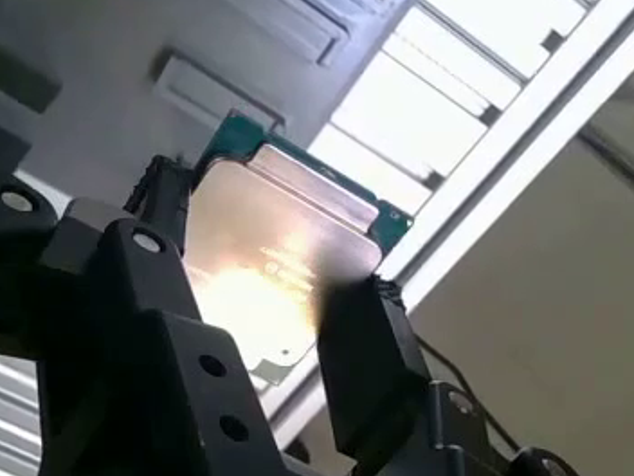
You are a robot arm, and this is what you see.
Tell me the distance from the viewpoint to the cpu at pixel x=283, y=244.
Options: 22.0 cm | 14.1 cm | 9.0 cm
14.1 cm

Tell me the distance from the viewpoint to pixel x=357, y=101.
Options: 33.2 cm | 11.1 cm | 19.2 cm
33.2 cm

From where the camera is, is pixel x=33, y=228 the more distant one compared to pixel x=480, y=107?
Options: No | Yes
No

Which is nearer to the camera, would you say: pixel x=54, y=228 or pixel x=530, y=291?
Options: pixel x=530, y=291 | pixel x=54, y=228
pixel x=54, y=228

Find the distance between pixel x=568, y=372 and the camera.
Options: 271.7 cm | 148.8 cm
148.8 cm

